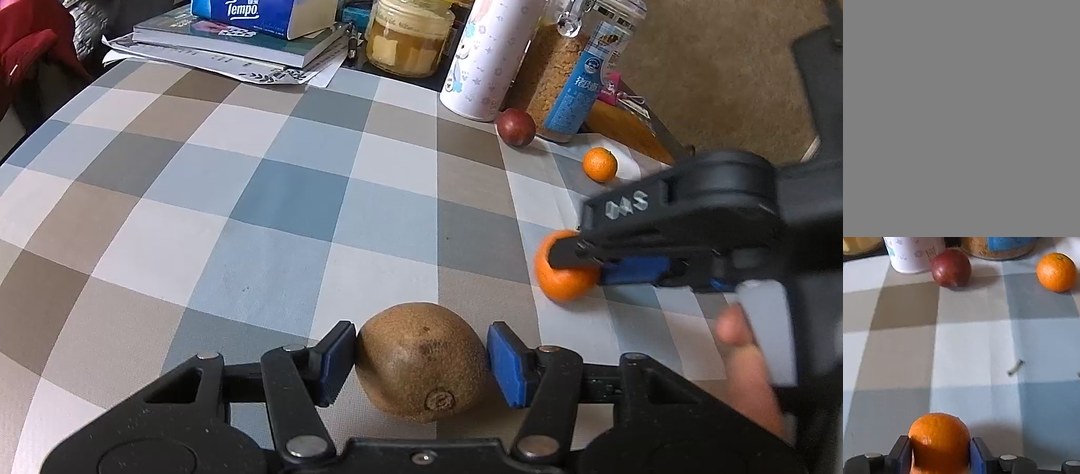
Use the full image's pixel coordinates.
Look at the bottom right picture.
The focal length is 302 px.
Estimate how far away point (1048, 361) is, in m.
0.219
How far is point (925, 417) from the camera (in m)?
0.145
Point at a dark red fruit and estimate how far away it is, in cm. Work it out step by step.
Location: (951, 268)
Opposite edges: (930, 268), (971, 268)
Size in the image = 971 - 930 = 41 px
True size ~ 3.8 cm
Depth = focal length * true size / size in the image = 302 * 3.8 / 41 = 28.0 cm
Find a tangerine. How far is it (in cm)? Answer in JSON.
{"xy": [939, 455], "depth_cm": 13.4}
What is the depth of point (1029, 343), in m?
0.231
